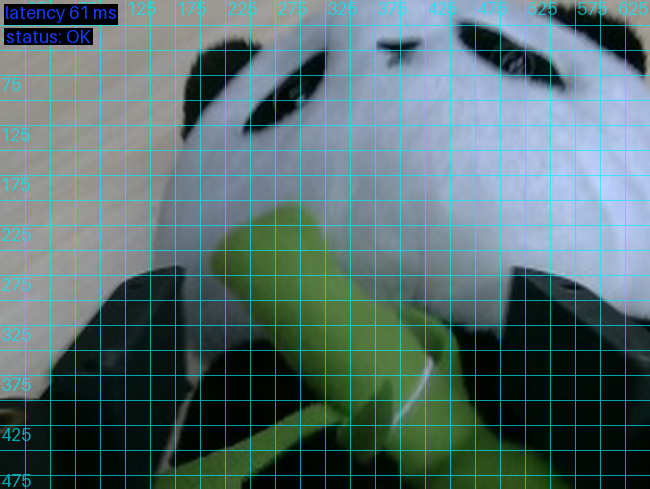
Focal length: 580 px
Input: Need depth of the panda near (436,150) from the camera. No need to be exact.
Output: Looks like 0.13 meters.
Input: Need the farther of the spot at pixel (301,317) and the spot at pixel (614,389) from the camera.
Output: The spot at pixel (301,317) is further away.
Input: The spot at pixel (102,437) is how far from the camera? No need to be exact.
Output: Looks like 0.06 meters.
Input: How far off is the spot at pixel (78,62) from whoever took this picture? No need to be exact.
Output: 0.24 meters or so.
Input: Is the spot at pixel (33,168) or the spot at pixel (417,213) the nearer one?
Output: Closer: the spot at pixel (417,213)
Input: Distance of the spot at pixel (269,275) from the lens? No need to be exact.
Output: It's 0.12 meters away.
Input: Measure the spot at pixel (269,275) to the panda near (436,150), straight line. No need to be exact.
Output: That's roughly 0.05 meters.
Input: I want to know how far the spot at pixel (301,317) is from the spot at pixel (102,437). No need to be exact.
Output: My estimate is 0.06 meters.
